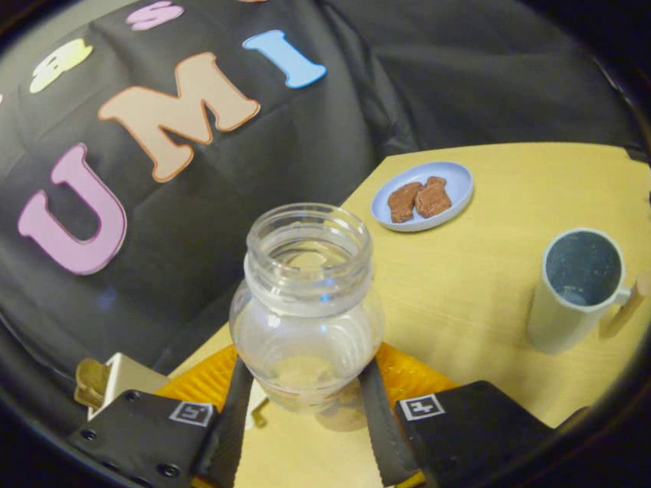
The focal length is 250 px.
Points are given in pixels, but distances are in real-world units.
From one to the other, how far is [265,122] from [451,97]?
747 millimetres

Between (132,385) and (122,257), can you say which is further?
(122,257)

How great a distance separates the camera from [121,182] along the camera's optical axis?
1.349 feet

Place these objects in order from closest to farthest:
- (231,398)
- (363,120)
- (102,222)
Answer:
(231,398) < (102,222) < (363,120)

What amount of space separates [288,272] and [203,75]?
0.72 m

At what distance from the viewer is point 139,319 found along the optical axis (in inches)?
18.29

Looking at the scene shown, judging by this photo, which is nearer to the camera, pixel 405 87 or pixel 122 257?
pixel 122 257

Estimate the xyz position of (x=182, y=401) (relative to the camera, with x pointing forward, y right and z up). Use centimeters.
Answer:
(6.3, -5.0, -6.7)

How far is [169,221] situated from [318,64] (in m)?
0.74

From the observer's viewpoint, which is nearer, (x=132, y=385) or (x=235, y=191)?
(x=132, y=385)

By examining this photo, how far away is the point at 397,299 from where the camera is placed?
0.961 ft

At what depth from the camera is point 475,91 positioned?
2.150 feet

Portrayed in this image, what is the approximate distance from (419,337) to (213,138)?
0.61 meters

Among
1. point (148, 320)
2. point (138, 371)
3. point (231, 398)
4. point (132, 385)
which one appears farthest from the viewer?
point (148, 320)

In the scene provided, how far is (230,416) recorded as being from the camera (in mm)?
67

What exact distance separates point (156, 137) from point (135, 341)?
1.898 ft

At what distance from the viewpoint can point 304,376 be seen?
0.291ft

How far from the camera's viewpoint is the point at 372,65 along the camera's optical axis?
0.77 m

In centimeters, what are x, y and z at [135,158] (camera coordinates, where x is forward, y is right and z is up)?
(42.0, -42.5, 22.5)

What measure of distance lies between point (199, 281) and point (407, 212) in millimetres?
487

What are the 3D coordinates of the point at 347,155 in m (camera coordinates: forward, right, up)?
(0.726, 0.069, 0.310)

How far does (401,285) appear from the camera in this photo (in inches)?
12.17

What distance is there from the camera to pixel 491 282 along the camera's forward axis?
9.57 inches
